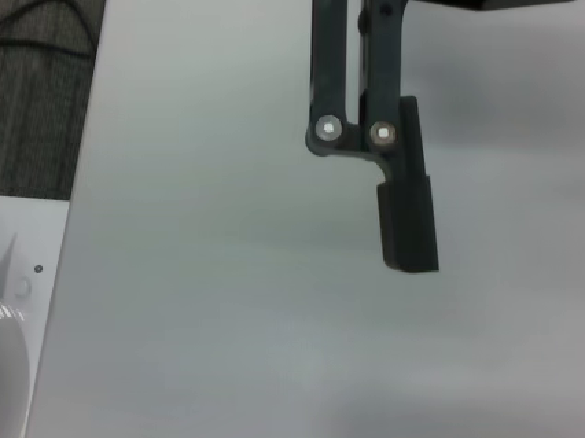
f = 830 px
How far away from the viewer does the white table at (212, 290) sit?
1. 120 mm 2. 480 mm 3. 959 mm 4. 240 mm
4.

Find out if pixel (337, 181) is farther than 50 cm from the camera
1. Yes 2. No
2.

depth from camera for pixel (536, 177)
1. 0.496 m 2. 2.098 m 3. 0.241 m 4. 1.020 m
3.

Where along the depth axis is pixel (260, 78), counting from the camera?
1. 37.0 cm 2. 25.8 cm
2.

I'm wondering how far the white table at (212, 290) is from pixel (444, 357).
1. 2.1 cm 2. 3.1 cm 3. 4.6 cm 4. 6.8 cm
4.

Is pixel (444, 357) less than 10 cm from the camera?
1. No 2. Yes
1.

